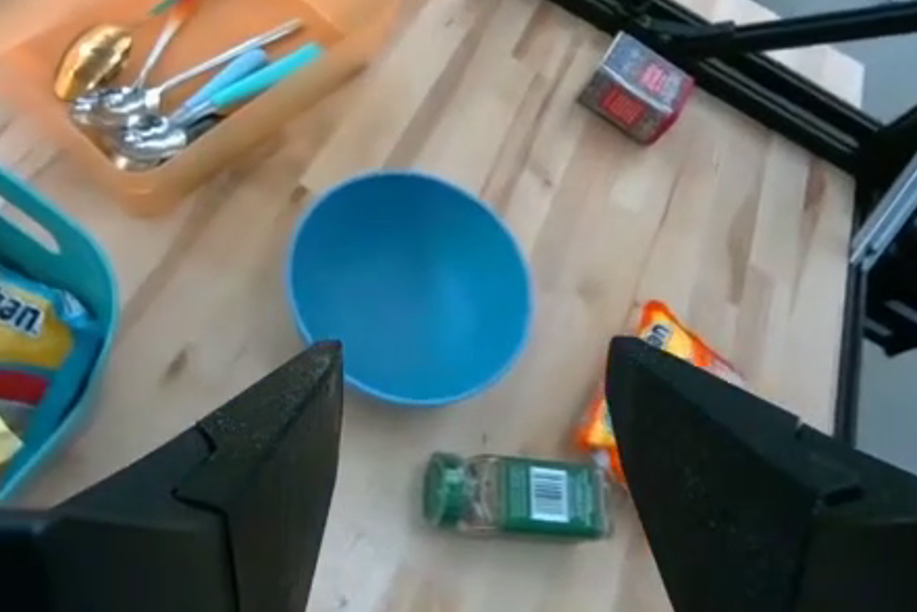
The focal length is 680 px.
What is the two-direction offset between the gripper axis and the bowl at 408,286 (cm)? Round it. Left 2 cm / down 13 cm
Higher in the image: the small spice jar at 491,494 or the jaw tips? The jaw tips
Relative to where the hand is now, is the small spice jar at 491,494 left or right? Right
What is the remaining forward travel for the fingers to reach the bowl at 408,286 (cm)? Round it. Approximately 33 cm
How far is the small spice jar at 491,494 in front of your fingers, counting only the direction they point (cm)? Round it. Approximately 21 cm
